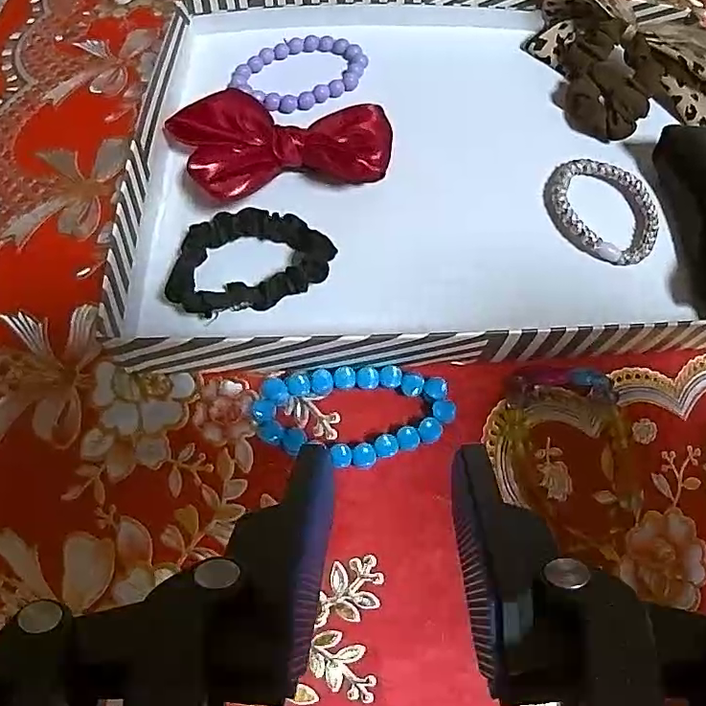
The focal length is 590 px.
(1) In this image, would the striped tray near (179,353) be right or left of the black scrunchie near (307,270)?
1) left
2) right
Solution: 1)
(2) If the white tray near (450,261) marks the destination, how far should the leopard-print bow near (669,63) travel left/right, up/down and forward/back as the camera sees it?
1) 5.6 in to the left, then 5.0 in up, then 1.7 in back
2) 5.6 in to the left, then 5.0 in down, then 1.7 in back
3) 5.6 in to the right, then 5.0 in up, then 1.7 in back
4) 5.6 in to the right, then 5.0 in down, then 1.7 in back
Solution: 2)
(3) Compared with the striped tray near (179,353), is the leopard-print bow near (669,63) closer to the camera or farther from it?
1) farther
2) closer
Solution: 1)
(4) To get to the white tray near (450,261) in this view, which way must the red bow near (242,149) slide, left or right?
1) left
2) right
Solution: 2)
